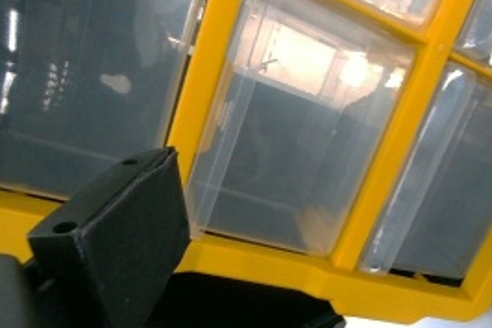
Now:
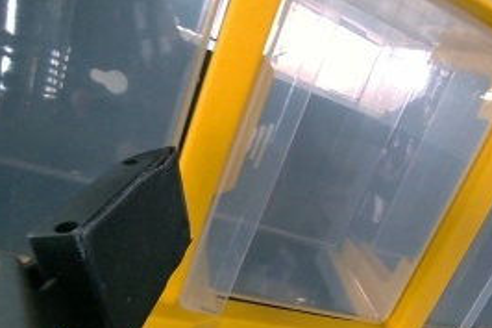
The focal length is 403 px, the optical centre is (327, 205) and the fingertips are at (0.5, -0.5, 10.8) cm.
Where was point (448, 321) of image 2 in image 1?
[378, 255]
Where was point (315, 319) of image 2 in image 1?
[274, 251]
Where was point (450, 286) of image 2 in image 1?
[375, 228]
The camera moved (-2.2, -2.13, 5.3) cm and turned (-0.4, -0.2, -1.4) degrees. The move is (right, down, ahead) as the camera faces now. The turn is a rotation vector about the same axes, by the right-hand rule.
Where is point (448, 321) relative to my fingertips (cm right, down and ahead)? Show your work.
Same point in image 1: (378, 255)
Lens distortion: small
With the camera's turn undone = (378, 255) rotated by (0.4, 0.2, 1.4) degrees = (378, 253)
Parallax in x = 378 - 448 = -70 px
Pixels from centre = 378 - 327 = 51 px
Depth = (focal length × move right - pixels from centre × move ahead) / parallax = (403 × (-2.2) - 51 × 5.3) / (-70) = (-886.6 - 270.3) / (-70) = -1156.9 / (-70) = 16.5 cm
Right of the camera = (x - centre x) × depth / focal length = (448 - 327) × 16.5 / 403 = 5.0 cm
Down from the camera = (y - centre y) × depth / focal length = (321 - 205) × 16.5 / 403 = 4.7 cm
From the fingertips = (right, down, depth) - fingertips = (5.0, 4.7, 16.5) - (0.5, -0.5, 10.8) = (4.5, 5.2, 5.7) cm
Would the fingertips close on that exact spot? no
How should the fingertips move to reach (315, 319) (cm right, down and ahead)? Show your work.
Same point in image 1: (274, 251)
Lens distortion: small
With the camera's turn undone = (274, 251) rotated by (0.4, 0.2, 1.4) degrees = (274, 247)
Parallax in y = 247 - 319 = -72 px
Pixels from centre = 247 - 205 = 42 px
Depth = (focal length × move down - pixels from centre × move ahead) / parallax = (403 × (-2.13) - 42 × 5.3) / (-72) = (-858.39 - 222.6) / (-72) = -1080.99 / (-72) = 15.0 cm
Right of the camera = (x - centre x) × depth / focal length = (315 - 327) × 15.0 / 403 = -0.4 cm
Down from the camera = (y - centre y) × depth / focal length = (319 - 205) × 15.0 / 403 = 4.2 cm
From the fingertips = (right, down, depth) - fingertips = (-0.4, 4.2, 15.0) - (0.5, -0.5, 10.8) = (-0.9, 4.7, 4.2) cm
Would the fingertips close on that exact spot? no
